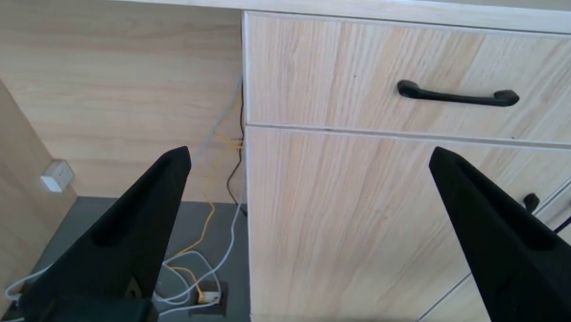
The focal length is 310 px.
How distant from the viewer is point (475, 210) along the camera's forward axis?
0.100 meters

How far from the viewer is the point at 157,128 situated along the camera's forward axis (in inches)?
41.67

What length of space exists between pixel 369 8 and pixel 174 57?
0.750 meters

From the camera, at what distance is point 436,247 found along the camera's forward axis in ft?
1.619

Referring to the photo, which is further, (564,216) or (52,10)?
(52,10)

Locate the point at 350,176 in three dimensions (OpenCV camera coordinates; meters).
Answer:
(0.079, 0.019, 0.385)

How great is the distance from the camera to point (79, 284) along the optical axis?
71 millimetres

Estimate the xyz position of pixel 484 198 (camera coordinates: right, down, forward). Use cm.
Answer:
(6.3, 1.2, 10.1)

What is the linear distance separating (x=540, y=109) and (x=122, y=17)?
0.882 meters

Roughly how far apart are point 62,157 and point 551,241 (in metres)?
1.413

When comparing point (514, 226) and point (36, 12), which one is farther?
point (36, 12)

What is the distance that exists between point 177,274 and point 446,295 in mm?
861

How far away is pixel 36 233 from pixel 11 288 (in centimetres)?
17.8

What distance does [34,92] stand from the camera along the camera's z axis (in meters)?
0.982

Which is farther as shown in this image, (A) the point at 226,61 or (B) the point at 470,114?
(A) the point at 226,61

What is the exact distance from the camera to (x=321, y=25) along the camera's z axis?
258 millimetres

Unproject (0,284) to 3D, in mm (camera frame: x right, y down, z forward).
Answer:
(-871, 379, 990)

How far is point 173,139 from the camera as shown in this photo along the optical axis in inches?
42.85

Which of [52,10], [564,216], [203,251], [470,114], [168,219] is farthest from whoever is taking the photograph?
[203,251]

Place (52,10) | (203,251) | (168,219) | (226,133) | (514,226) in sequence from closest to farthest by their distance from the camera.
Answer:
1. (514,226)
2. (168,219)
3. (52,10)
4. (226,133)
5. (203,251)

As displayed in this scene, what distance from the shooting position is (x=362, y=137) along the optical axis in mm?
340

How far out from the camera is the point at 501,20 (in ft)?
0.811

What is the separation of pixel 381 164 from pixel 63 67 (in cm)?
95.6
